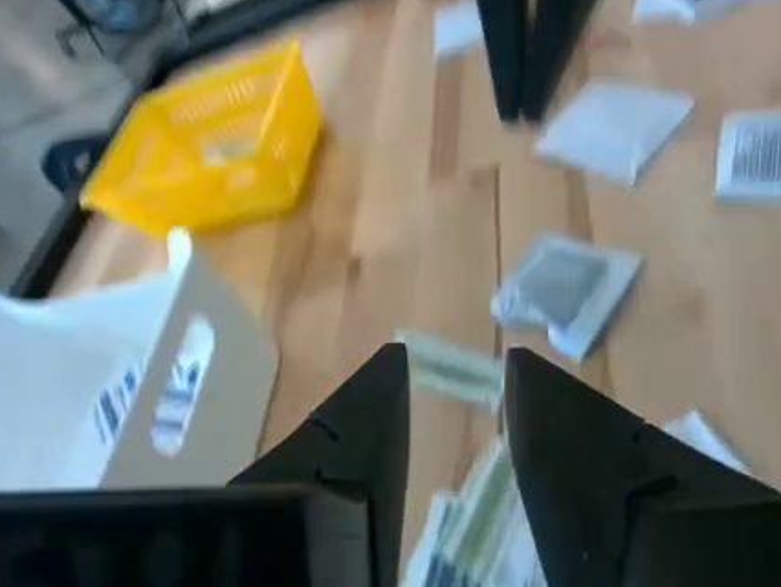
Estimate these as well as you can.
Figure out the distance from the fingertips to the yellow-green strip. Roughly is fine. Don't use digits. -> fifteen centimetres
